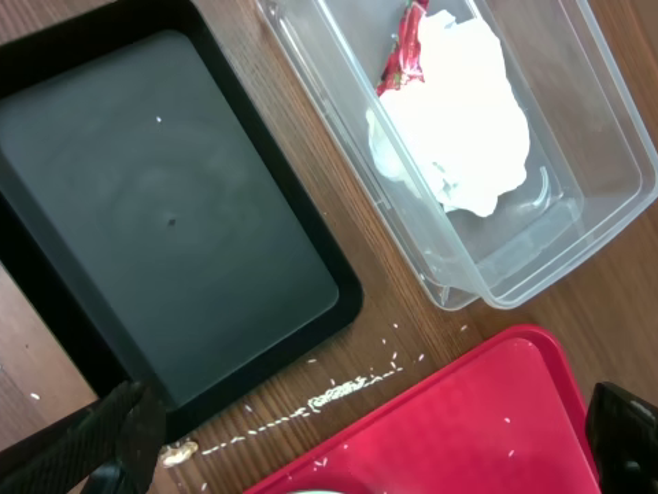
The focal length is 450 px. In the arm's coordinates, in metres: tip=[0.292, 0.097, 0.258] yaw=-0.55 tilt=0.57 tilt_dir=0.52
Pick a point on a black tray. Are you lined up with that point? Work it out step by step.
Black tray: pixel (114, 170)
Spot straight below the gripper: (271, 302)
Error right in the picture ≈ -0.114 m
Error up in the picture ≈ 0.096 m
Picture right, in the arm's axes = (cos(yaw), sin(yaw)) = (cos(-0.55), sin(-0.55)) = (0.853, -0.523)
Picture up, in the arm's axes = (-sin(yaw), cos(yaw)) = (0.523, 0.853)
Move = error right × picture right + error up × picture up = -0.114 × (0.853, -0.523) + 0.096 × (0.523, 0.853) = (-0.047, 0.142) m
Target = tip + move = (0.292, 0.097) + (-0.047, 0.142) = (0.245, 0.239) m
Distance to move = √((-0.047)² + 0.142²) = 0.150 m
Lined up (within 0.02 m)? 0.150 ≥ 0.02, so no
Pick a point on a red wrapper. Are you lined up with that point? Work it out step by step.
Red wrapper: pixel (403, 70)
Spot straight below the gripper: (271, 302)
Error right in the picture ≈ 0.098 m
Error up in the picture ≈ 0.188 m
Picture right, in the arm's axes = (cos(yaw), sin(yaw)) = (cos(-0.55), sin(-0.55)) = (0.853, -0.523)
Picture up, in the arm's axes = (-sin(yaw), cos(yaw)) = (0.523, 0.853)
Move = error right × picture right + error up × picture up = 0.098 × (0.853, -0.523) + 0.188 × (0.523, 0.853) = (0.182, 0.109) m
Target = tip + move = (0.292, 0.097) + (0.182, 0.109) = (0.474, 0.206) m
Distance to move = √(0.182² + 0.109²) = 0.212 m
Lined up (within 0.02 m)? 0.212 ≥ 0.02, so no
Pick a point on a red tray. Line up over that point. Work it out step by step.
Red tray: pixel (479, 432)
Spot straight below the gripper: (271, 302)
Error right in the picture ≈ 0.187 m
Error up in the picture ≈ -0.121 m
Picture right, in the arm's axes = (cos(yaw), sin(yaw)) = (cos(-0.55), sin(-0.55)) = (0.853, -0.523)
Picture up, in the arm's axes = (-sin(yaw), cos(yaw)) = (0.523, 0.853)
Move = error right × picture right + error up × picture up = 0.187 × (0.853, -0.523) + (-0.121) × (0.523, 0.853) = (0.096, -0.201) m
Target = tip + move = (0.292, 0.097) + (0.096, -0.201) = (0.388, -0.104) m
Distance to move = √(0.096² + (-0.201)²) = 0.223 m
Lined up already (within 0.02 m)? 0.223 ≥ 0.02, so no
